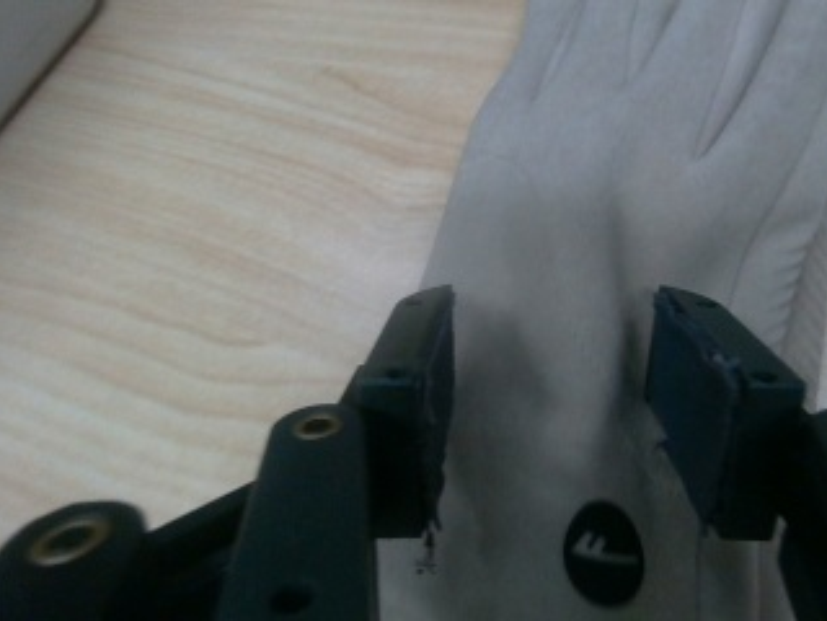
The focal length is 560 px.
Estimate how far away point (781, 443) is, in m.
0.072
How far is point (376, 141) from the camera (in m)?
0.170
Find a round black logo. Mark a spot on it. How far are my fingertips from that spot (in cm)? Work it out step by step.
Where the fingertips would meet: pixel (541, 353), depth ~ 11.2 cm
Round black logo: pixel (603, 549), depth ~ 9.4 cm
Forward = object depth - fingertip depth = 9.4 - 11.2 = -1.8 cm
Right of the fingertips ~ 0.9 cm
Down from the fingertips ~ 3.2 cm
Straight-line distance = sqrt(forward**2 + right**2 + down**2) = sqrt((-1.8)**2 + 0.9**2 + 3.2**2) = 3.8 cm
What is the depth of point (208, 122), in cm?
18.4
